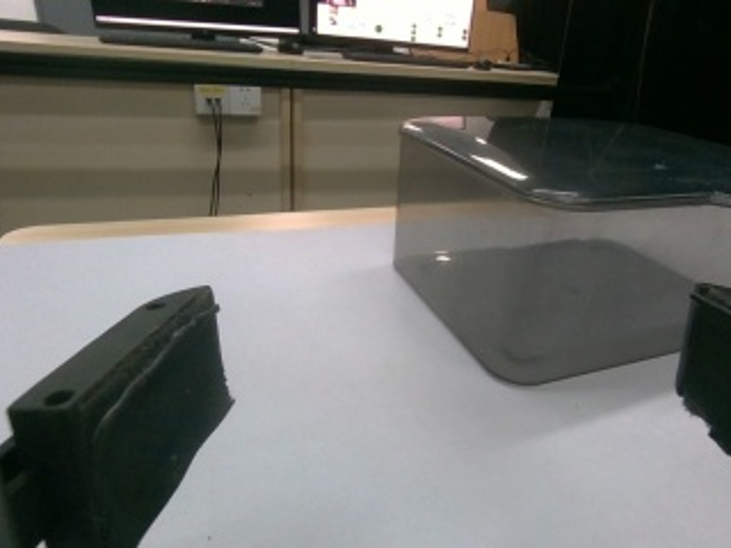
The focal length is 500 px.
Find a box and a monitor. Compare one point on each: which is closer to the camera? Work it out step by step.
Box: at (569, 218), depth ≈ 21.3 cm
Monitor: at (428, 23), depth ≈ 175.5 cm
Compare the depths: 21.3 < 175.5
Closer to the camera: box
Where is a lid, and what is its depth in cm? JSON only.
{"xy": [576, 165], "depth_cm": 25.1}
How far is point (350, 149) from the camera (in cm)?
156.2
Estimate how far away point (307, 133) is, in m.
1.48
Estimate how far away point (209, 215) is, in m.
1.43
